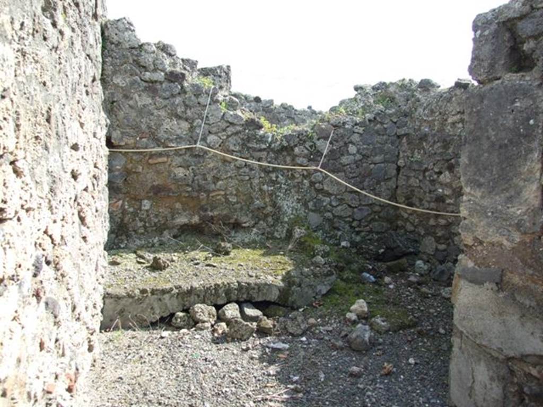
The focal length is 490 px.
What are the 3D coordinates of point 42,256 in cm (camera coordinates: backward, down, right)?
(-192, 21, -90)

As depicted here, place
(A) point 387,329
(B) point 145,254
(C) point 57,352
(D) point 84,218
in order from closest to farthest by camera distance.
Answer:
(C) point 57,352 < (D) point 84,218 < (A) point 387,329 < (B) point 145,254

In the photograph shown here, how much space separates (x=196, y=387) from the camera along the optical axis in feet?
9.30

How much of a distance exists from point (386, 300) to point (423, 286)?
1.79 ft

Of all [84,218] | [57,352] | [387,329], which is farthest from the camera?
[387,329]

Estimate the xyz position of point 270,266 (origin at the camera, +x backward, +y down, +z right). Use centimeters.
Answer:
(-425, 55, -1)

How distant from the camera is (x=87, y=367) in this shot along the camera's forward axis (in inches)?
107

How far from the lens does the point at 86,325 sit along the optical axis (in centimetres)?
269

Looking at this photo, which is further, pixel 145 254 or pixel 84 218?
pixel 145 254

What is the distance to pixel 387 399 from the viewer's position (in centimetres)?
277

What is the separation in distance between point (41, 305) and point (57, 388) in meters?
0.44

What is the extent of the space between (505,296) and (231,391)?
1565mm

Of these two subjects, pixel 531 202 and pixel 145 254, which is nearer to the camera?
pixel 531 202

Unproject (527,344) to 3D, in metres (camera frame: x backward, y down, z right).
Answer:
(-2.26, 0.65, 1.18)

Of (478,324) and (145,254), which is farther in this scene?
(145,254)

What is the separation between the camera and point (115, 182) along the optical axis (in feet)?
15.6

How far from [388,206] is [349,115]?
1047 mm

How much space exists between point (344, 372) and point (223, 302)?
114cm

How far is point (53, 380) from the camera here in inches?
81.2

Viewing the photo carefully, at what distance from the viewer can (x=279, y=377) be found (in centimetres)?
299

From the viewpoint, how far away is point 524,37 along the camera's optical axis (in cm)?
230

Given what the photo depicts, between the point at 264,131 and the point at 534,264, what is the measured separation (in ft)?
10.7

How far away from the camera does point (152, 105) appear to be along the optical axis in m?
4.79
